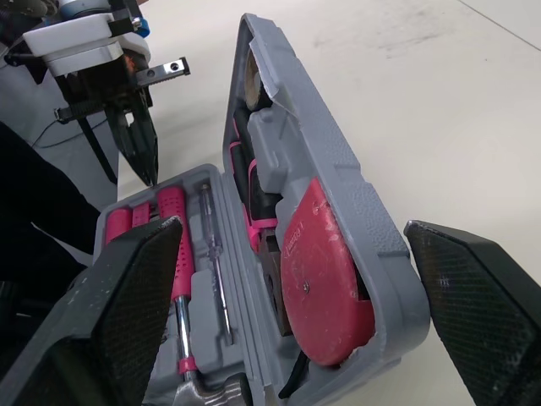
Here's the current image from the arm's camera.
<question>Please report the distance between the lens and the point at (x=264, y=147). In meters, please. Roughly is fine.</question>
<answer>0.17 m</answer>
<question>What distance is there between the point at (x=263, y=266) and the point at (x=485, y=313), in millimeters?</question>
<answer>128 mm</answer>
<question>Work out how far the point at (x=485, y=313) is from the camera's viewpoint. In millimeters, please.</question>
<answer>66 mm</answer>
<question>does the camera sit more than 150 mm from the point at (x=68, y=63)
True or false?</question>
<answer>true</answer>
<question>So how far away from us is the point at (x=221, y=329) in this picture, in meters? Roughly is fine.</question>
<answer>0.20 m</answer>
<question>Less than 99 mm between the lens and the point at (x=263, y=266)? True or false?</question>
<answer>false</answer>
